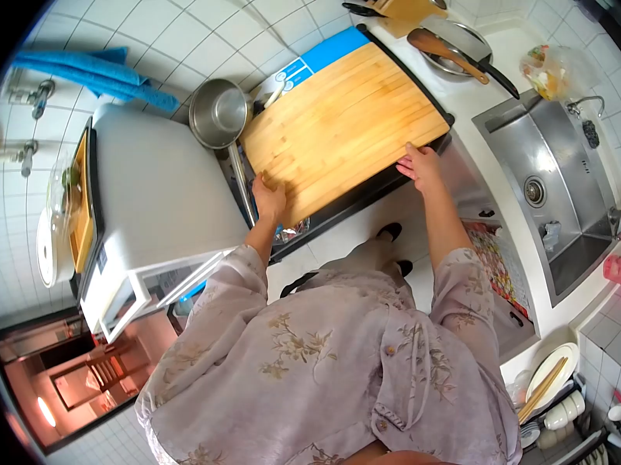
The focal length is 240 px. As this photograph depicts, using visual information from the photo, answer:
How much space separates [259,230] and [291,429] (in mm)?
363

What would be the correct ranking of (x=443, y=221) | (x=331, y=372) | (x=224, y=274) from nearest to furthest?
1. (x=331, y=372)
2. (x=443, y=221)
3. (x=224, y=274)

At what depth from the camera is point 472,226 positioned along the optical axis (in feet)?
2.84

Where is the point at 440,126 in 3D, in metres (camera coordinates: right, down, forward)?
(0.271, -0.231, 0.420)

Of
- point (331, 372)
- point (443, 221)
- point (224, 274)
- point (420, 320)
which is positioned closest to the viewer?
point (331, 372)

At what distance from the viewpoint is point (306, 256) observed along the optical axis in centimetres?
148.8

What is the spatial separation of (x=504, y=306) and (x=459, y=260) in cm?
72.2

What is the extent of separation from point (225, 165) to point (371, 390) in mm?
647

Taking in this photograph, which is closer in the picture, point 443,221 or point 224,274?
point 443,221

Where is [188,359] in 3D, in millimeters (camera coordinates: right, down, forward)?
(-121, 120, 184)

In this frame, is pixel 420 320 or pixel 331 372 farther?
pixel 420 320

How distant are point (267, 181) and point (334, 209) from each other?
0.39 m

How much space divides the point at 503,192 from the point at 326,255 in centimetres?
107.2

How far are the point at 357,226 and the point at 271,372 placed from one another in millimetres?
1141

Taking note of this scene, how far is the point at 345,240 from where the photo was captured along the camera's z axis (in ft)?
4.35

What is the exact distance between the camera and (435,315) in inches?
12.25

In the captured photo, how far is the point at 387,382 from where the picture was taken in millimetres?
181

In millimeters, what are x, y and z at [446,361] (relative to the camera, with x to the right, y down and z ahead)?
(140, 136, 194)

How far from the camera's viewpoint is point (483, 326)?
236mm

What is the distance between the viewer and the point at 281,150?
561mm

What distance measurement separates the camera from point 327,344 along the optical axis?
0.20 meters

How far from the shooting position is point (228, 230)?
1.931 ft
